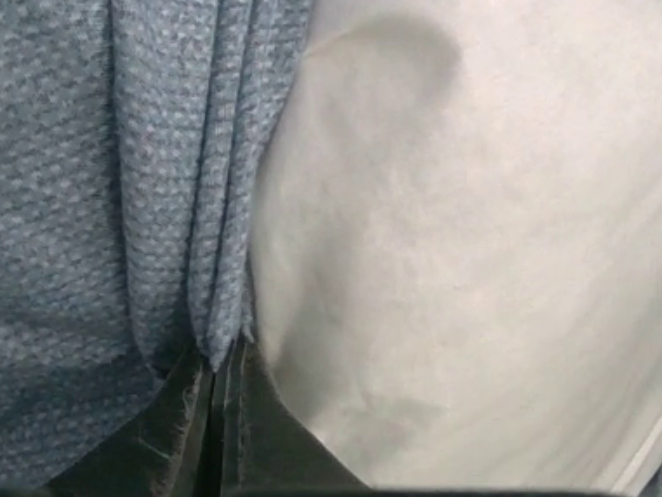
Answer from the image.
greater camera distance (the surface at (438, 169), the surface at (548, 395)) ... the surface at (548, 395)
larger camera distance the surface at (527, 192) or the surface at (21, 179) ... the surface at (527, 192)
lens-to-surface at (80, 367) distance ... 5 inches
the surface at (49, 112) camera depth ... 4 inches
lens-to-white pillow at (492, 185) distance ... 6 inches
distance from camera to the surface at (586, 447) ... 8 inches
